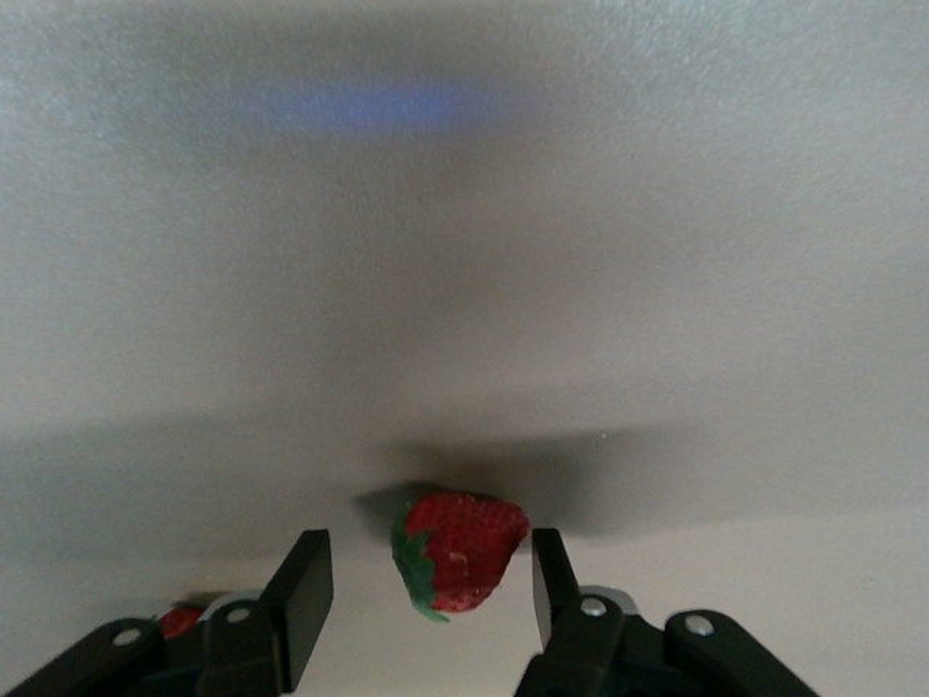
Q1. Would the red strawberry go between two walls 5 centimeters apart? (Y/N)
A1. Y

